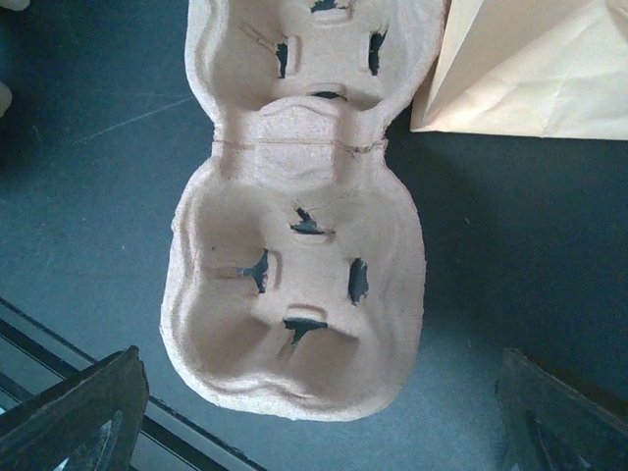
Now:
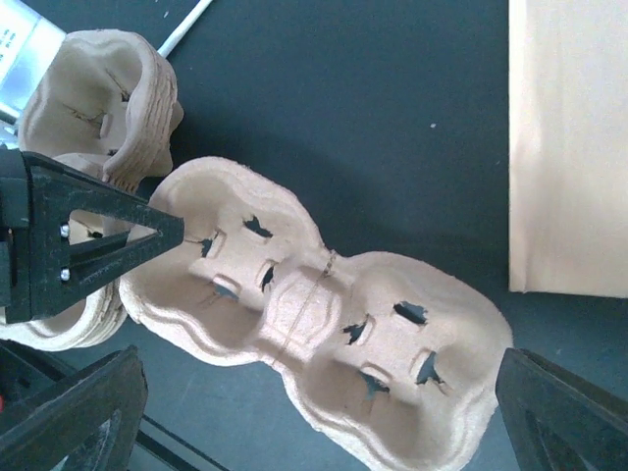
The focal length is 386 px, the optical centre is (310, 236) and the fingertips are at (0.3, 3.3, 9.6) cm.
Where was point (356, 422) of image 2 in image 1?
[200, 266]
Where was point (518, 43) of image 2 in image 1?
out of view
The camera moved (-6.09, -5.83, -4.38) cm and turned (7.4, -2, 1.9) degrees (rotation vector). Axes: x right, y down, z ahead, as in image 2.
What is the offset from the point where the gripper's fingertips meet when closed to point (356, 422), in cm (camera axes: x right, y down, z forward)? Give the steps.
In image 1: (200, 266)
Lens distortion: small
With the camera's turn undone = (200, 266) rotated by (-7.4, 2, -1.9) degrees = (214, 320)
Shift in x = 214 − 356 = -142 px
Pixels from centre = 214 − 310 = -96 px
Depth = (focal length × move right − pixels from centre × move ahead) ÷ shift = (386 × (-6.09) − (-96) × (-4.38)) ÷ (-142) = (-2350.74 − 420.48) ÷ (-142) = -2771.22 ÷ (-142) = 19.5 cm
Right of the camera = (x − centre x) × depth ÷ focal length = (356 − 310) × 19.5 ÷ 386 = 2.3 cm
Down from the camera = (y − centre y) × depth ÷ focal length = (422 − 236) × 19.5 ÷ 386 = 9.4 cm
From the fingertips = (right, down, depth) − fingertips = (2.3, 9.4, 19.5) − (0.3, 3.3, 9.6) = (2.0, 6.1, 9.9) cm
If I closed now, would that point be between the fingertips? no
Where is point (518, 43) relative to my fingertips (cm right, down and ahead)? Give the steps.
In image 1: out of view, so can't triangulate
Depth ≈ 23.4 cm
Right of the camera ≈ 12.9 cm
Down from the camera ≈ -11.9 cm
From the fingertips = (right, down, depth) − fingertips = (12.9, -11.9, 23.4) − (0.3, 3.3, 9.6) = (12.6, -15.2, 13.8) cm
If I closed now, would that point be between the fingertips? no
